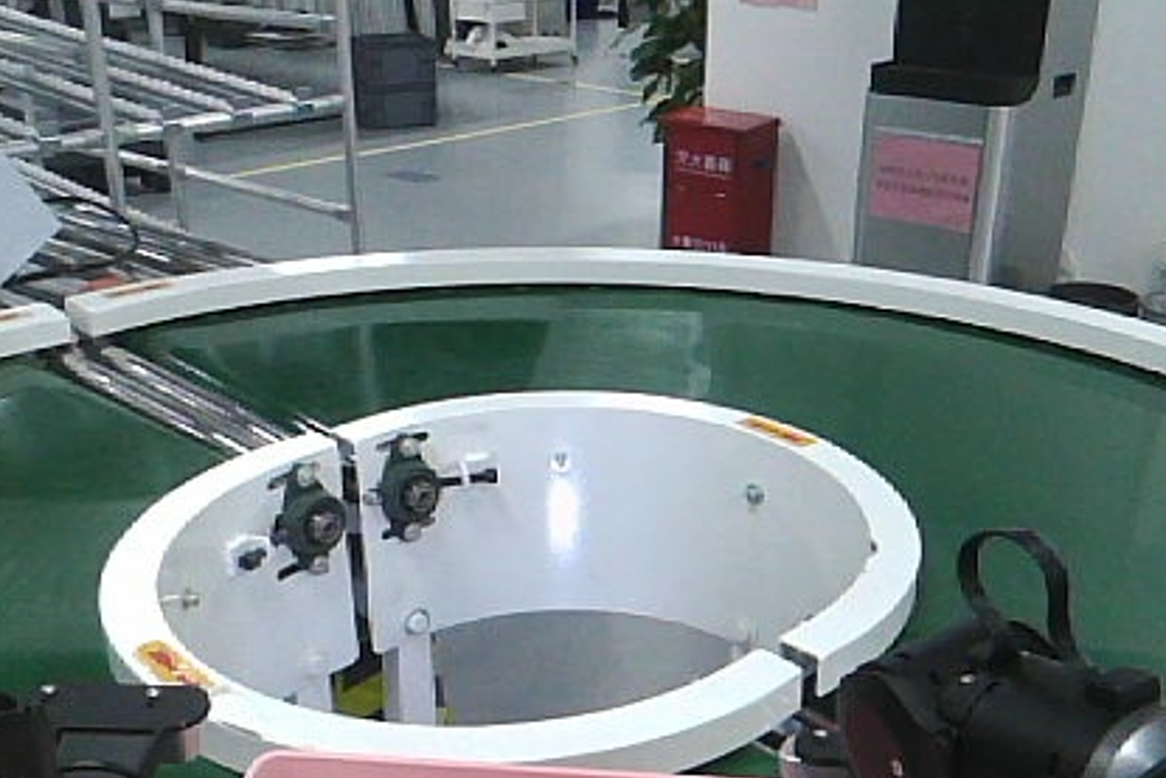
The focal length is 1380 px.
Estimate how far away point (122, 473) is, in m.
1.323
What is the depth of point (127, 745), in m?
0.545
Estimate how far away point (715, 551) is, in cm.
135.5
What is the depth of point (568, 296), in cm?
181.5
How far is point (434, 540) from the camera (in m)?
1.362
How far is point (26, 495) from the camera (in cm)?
125.4
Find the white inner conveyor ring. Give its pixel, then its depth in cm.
(470, 582), 140.2 cm
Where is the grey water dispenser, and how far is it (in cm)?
(973, 144), 323.7 cm
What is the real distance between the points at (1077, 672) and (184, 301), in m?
1.496
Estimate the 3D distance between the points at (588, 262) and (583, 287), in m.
0.034
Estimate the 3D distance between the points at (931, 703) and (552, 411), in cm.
96.7
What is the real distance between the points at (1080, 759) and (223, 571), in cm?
91.6
